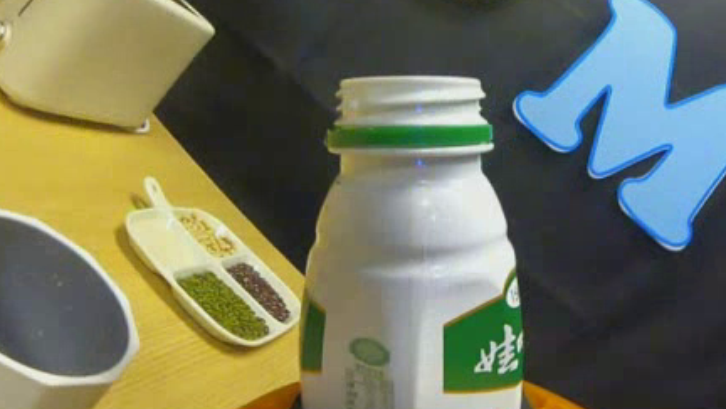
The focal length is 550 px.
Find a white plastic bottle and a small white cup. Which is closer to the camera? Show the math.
White plastic bottle: at (412, 347), depth ≈ 10.2 cm
Small white cup: at (15, 334), depth ≈ 16.1 cm
Comparison: 10.2 < 16.1
Closer to the camera: white plastic bottle
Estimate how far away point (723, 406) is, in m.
0.647
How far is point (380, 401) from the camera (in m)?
0.103
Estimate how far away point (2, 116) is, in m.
0.374
